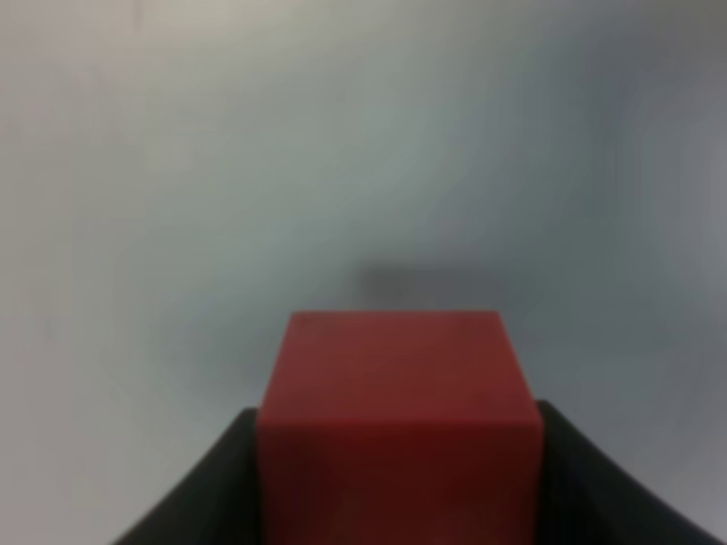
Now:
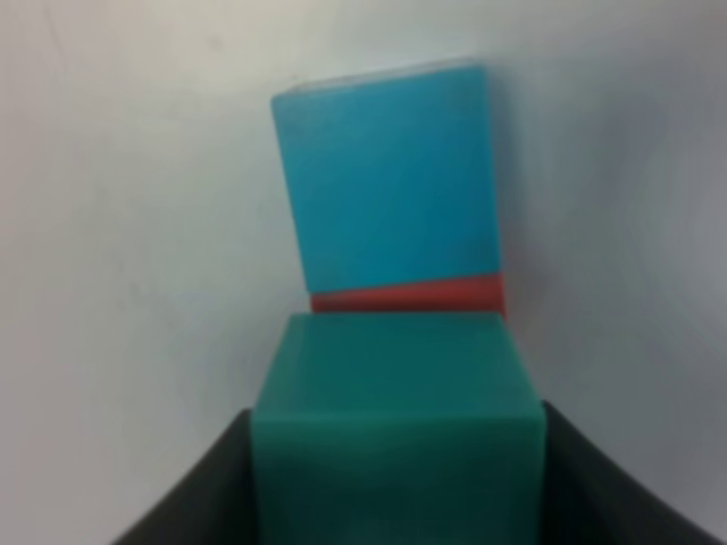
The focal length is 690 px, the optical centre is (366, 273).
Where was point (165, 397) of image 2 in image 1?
[3, 22]
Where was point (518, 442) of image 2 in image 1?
moved
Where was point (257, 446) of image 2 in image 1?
moved
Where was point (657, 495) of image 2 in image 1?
on the gripper
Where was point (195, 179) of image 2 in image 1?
out of view
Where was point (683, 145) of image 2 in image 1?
out of view
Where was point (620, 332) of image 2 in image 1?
out of view
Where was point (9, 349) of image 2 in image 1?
out of view
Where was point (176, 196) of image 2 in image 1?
out of view
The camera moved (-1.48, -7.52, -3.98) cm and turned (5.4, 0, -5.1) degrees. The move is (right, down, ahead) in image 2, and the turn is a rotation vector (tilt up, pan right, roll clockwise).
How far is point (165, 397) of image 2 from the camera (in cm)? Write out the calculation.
Same point in image 1: (3, 22)
Lens distortion: small
Corrected for the turn = (3, 22) rotated by (-5.4, 0, 5.1) degrees = (34, 63)
Shift in y = 63 − 397 = -334 px
Pixels from centre = 63 − 273 = -210 px
Depth = (focal length × move down − pixels from centre × move ahead) ÷ shift = (690 × (-7.52) − (-210) × (-3.98)) ÷ (-334) = (-5188.8 − 835.8) ÷ (-334) = -6024.6 ÷ (-334) = 18.0 cm
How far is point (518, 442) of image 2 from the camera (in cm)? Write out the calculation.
Same point in image 1: it moved, so can't triangulate
Estimated depth ≈ 11.4 cm
